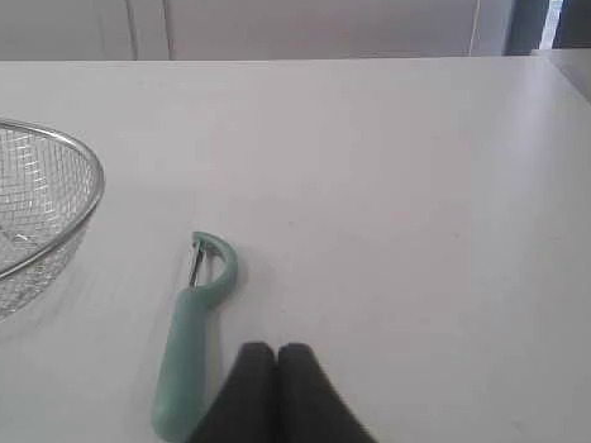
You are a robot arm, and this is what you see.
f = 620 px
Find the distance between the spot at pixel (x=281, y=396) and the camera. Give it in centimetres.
9.6 centimetres
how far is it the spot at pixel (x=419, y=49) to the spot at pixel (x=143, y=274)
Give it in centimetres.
79.0 centimetres
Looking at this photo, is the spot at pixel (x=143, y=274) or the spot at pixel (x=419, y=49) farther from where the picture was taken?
The spot at pixel (x=419, y=49)
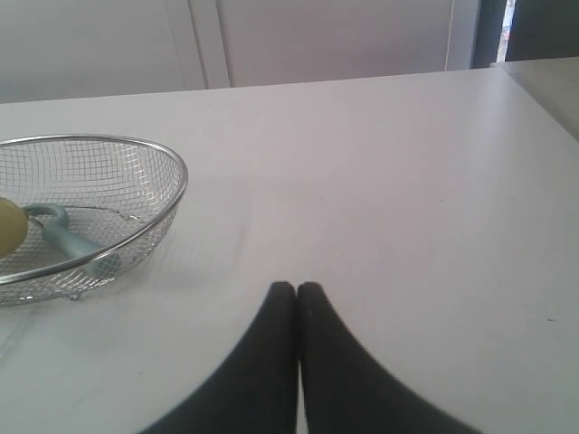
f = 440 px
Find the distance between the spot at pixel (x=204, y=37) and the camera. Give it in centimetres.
101.3 centimetres
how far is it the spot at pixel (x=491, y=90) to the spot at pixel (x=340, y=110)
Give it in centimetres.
21.0 centimetres
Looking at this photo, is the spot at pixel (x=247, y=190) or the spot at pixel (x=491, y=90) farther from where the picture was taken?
The spot at pixel (x=491, y=90)
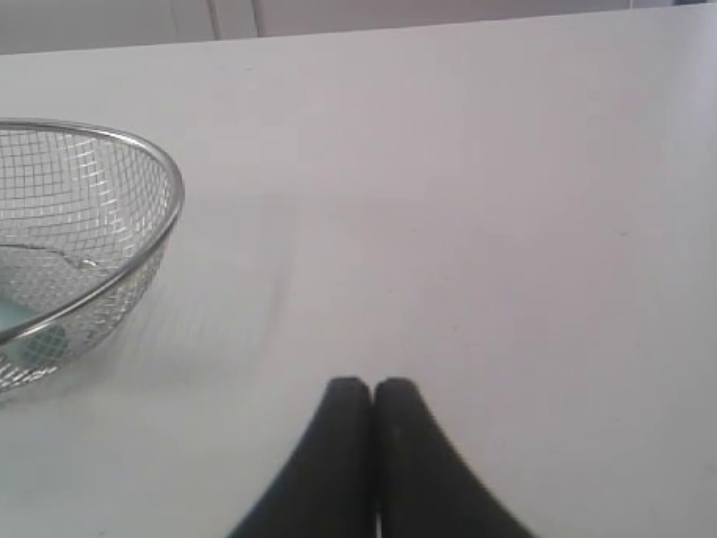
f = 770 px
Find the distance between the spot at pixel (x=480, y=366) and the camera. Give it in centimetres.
35.5 centimetres
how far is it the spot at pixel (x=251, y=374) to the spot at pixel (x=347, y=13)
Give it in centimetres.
77.6 centimetres
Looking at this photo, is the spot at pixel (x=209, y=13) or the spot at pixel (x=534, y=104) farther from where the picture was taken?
The spot at pixel (x=209, y=13)
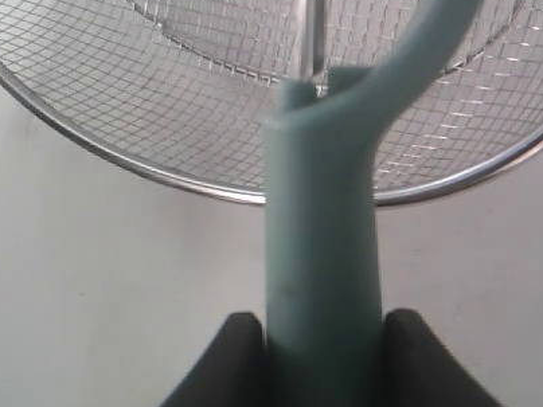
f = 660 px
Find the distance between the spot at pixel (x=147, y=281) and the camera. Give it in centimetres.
35.5 centimetres
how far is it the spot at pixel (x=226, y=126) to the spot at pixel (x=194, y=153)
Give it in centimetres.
2.4 centimetres
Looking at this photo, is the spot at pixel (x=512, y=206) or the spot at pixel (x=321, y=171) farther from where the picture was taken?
The spot at pixel (x=512, y=206)
